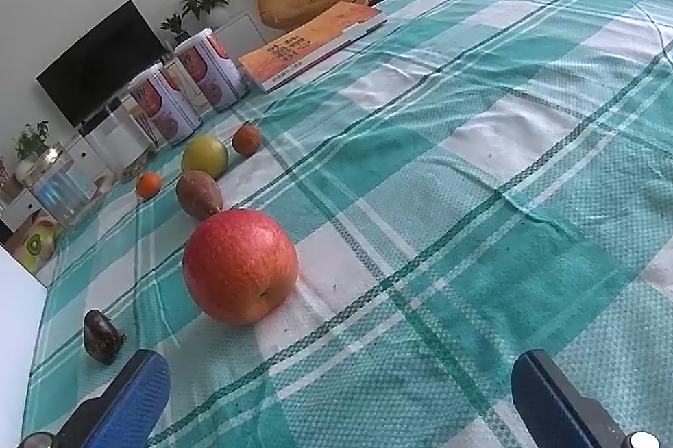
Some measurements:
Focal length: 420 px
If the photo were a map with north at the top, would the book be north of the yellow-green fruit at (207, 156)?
yes
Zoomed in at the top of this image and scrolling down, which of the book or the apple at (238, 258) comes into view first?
the book
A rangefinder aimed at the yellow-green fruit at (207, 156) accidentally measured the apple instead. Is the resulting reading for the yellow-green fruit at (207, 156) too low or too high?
too low
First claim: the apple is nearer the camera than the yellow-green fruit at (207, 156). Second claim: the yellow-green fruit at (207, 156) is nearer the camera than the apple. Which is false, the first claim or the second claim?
the second claim
